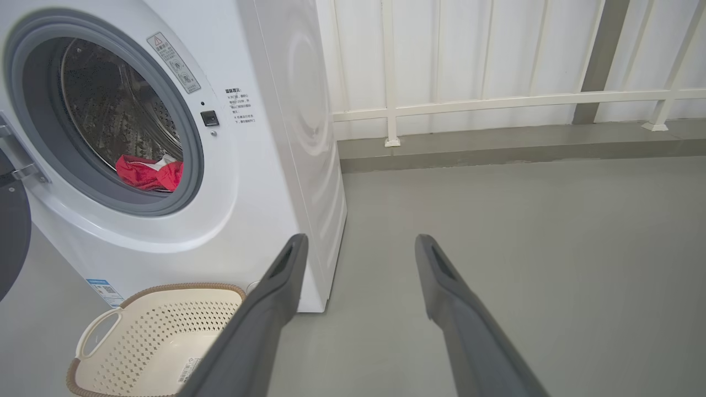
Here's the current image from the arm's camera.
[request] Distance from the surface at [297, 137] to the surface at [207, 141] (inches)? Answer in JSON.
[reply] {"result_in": 5.4}
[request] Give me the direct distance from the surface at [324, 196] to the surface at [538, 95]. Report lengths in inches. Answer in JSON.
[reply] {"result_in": 39.4}
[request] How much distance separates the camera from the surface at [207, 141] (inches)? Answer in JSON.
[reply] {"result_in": 16.1}
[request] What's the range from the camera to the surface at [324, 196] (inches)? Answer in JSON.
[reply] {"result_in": 24.2}
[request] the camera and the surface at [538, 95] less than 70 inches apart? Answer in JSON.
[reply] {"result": true}
